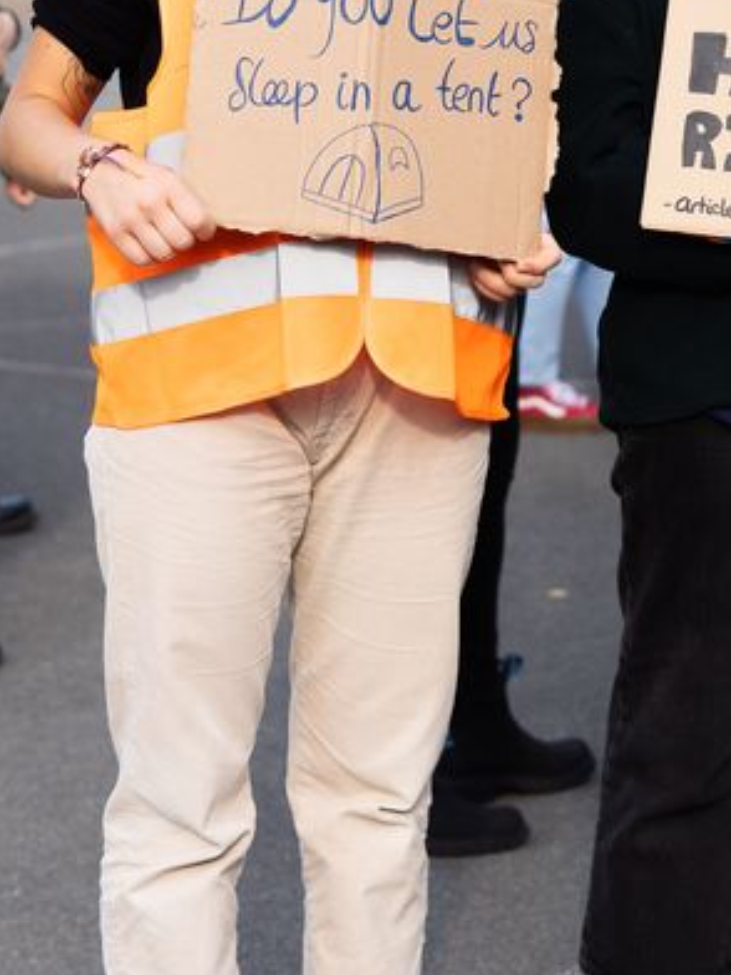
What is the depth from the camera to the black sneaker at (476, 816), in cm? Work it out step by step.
Edge pixels: (426, 830), (530, 830)
True span across the line of sight ≈ 19.0 cm
Span in the image = 530 − 426 = 104 px
Focal length ≈ 3140 px
Depth = focal length × true span / span in the image = 3140 × 19.0 / 104 = 573.7 cm
